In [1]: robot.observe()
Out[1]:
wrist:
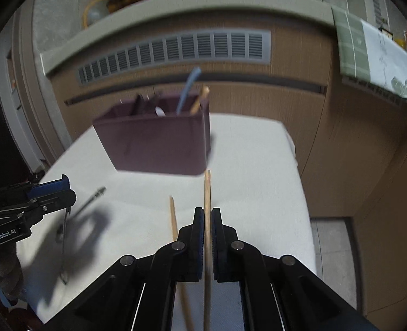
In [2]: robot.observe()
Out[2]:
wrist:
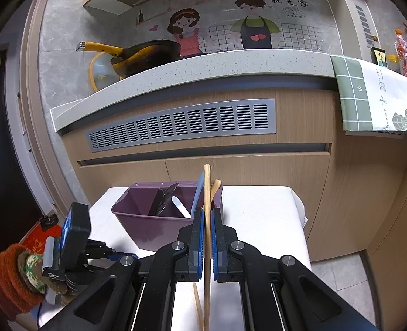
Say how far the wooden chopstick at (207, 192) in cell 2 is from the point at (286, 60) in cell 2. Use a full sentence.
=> The 3D distance between the wooden chopstick at (207, 192) in cell 2 and the point at (286, 60) in cell 2 comes to 11.9 in.
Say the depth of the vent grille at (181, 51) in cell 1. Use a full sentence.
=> The vent grille at (181, 51) in cell 1 is at a depth of 12.5 in.
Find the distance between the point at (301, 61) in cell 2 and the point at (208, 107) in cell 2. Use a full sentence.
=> Measured point to point, the point at (301, 61) in cell 2 and the point at (208, 107) in cell 2 are 9.1 in apart.
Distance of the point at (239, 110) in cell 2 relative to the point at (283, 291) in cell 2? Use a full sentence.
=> The estimated distance from the point at (239, 110) in cell 2 to the point at (283, 291) in cell 2 is 13.6 in.
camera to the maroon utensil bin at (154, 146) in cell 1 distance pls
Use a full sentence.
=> The camera sees the maroon utensil bin at (154, 146) in cell 1 at a depth of 8.9 in.
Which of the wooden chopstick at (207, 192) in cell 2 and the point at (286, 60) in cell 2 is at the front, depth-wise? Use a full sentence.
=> From the camera's viewpoint, the closer of the wooden chopstick at (207, 192) in cell 2 and the point at (286, 60) in cell 2 is the wooden chopstick at (207, 192) in cell 2.
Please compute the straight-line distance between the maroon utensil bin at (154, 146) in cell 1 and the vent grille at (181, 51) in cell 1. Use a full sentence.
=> The straight-line distance between the maroon utensil bin at (154, 146) in cell 1 and the vent grille at (181, 51) in cell 1 is 10.0 in.
